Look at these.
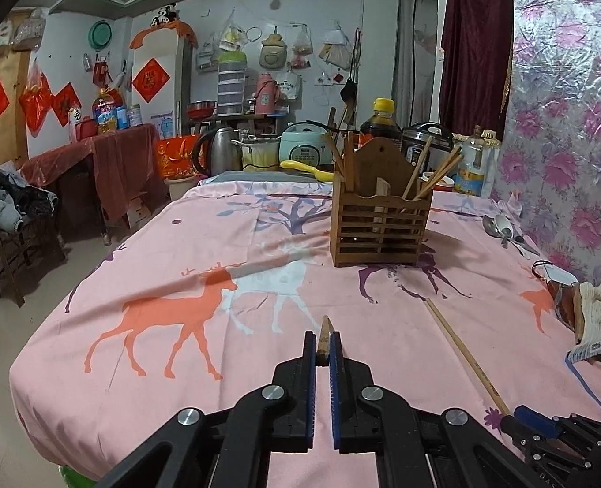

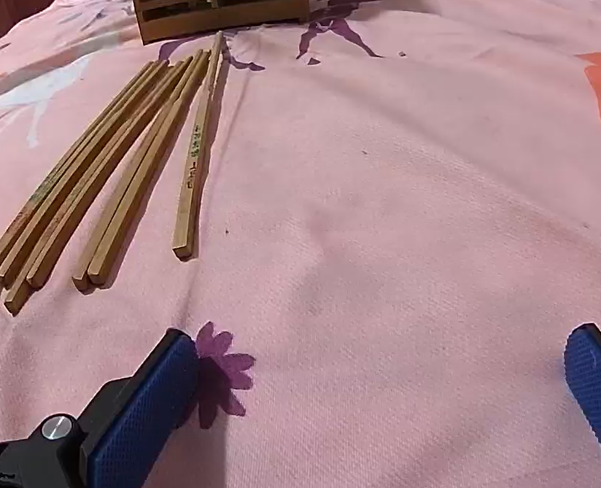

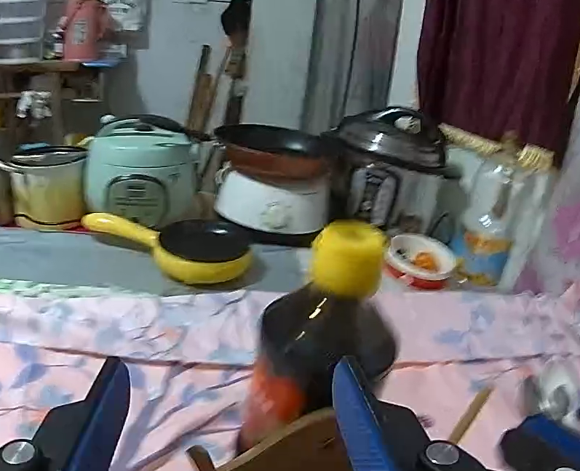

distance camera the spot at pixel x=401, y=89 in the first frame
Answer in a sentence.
It's 80.4 inches away.
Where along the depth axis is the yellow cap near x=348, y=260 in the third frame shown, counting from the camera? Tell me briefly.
About 8.0 inches from the camera.
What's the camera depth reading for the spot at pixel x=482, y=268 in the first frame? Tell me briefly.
Approximately 16.3 inches.
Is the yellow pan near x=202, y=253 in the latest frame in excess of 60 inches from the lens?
no
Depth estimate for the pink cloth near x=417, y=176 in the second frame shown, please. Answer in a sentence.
I'd estimate 6.4 inches.
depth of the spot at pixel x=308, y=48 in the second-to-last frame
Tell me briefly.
10.7 inches from the camera.
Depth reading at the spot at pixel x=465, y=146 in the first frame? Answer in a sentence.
I'd say 33.6 inches.
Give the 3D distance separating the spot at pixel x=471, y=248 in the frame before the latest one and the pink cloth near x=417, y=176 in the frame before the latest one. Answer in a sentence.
That's roughly 1.6 inches.
